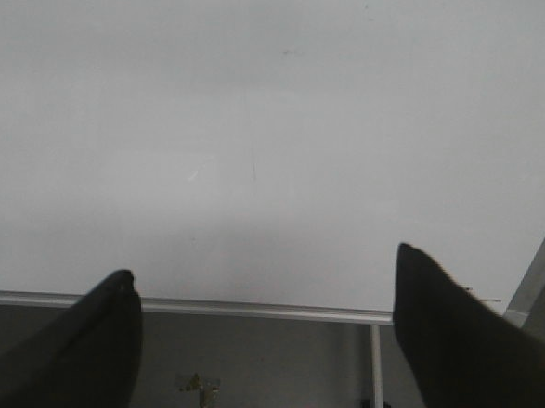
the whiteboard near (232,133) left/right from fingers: 25mm to the left.
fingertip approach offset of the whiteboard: 215mm.
